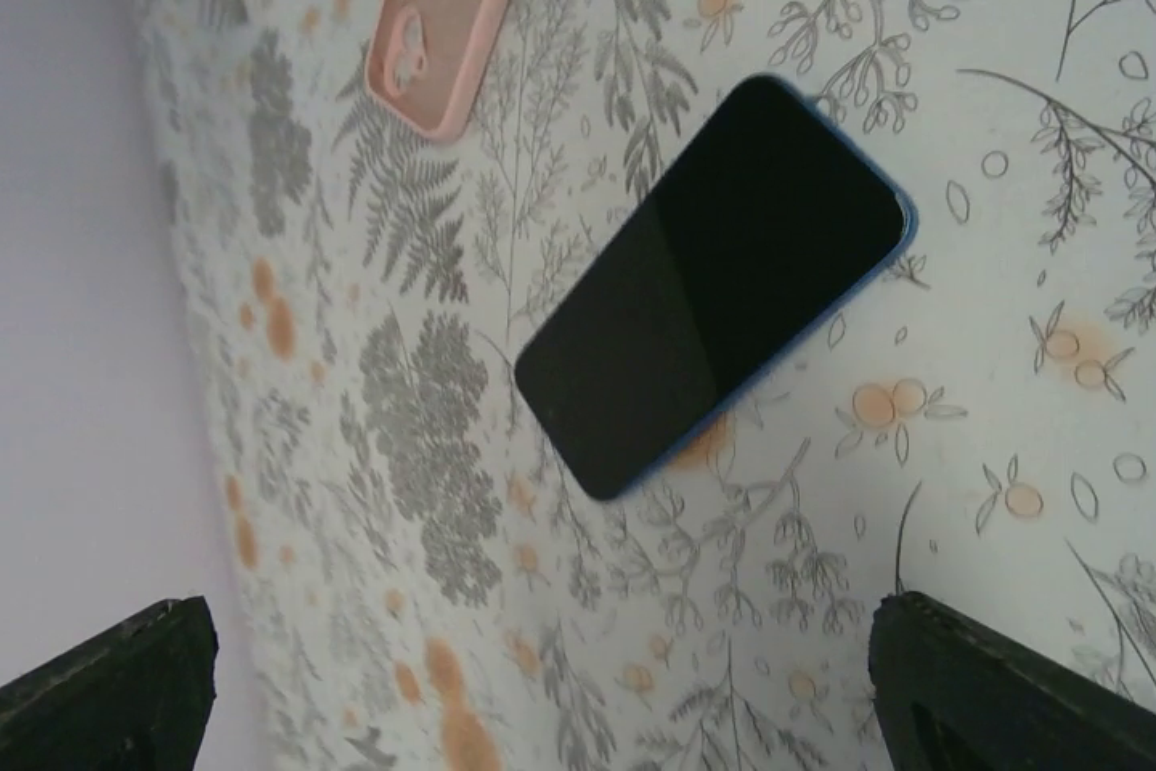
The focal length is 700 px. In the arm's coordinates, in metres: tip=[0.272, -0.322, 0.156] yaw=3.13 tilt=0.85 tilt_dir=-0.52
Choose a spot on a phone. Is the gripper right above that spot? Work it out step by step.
Phone: at (712, 289)
Spot straight below the gripper: (897, 478)
Offset right in the picture ≈ -0.053 m
Offset up in the picture ≈ 0.055 m
Picture right, in the arm's axes = (cos(yaw), sin(yaw)) = (cos(3.13), sin(3.13)) = (-1.000, 0.012)
Picture up, in the arm's axes = (-sin(yaw), cos(yaw)) = (-0.012, -1.000)
Move = offset right · picture right + offset up · picture up = -0.053 · (-1.000, 0.012) + 0.055 · (-0.012, -1.000) = (0.052, -0.056) m
Goal = tip + move = (0.272, -0.322) + (0.052, -0.056) = (0.324, -0.378) m
Length of the move = √(0.052² + (-0.056)²) = 0.076 m
Lined up (within 0.02 m)? 0.076 ≥ 0.02, so no
